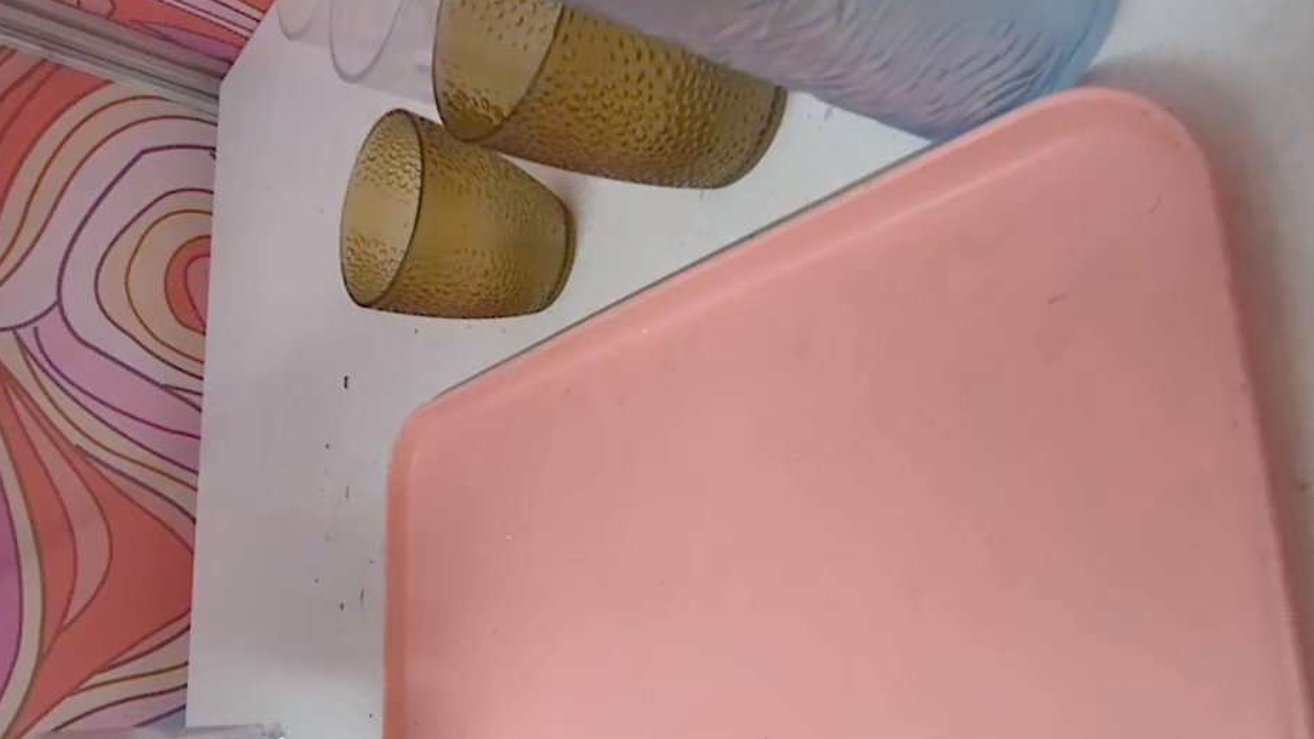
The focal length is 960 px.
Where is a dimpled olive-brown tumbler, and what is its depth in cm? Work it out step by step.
Location: (458, 242)
Endpoints: (344, 196), (569, 267)
Size in pixels = sqrt((569 - 344)^2 + (267 - 196)^2) = 236 px
Actual size ≈ 9.7 cm
Distance from the camera = focal length * actual size / size in pixels = 960 * 9.7 / 236 = 39.5 cm
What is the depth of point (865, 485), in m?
0.28
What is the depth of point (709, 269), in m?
0.32
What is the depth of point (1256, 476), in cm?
19.6
